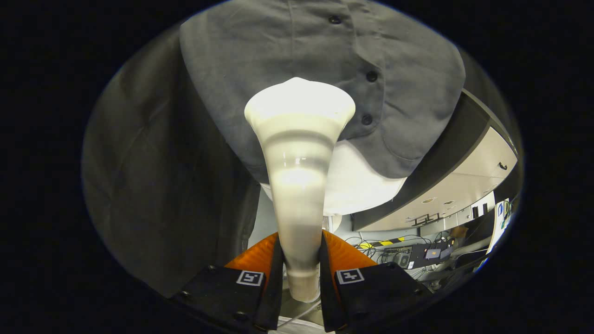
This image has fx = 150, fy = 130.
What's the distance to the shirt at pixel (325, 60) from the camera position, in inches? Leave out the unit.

5.3

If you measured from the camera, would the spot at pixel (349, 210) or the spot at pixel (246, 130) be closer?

spot at pixel (246, 130)

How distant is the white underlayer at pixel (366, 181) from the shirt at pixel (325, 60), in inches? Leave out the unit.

10.7

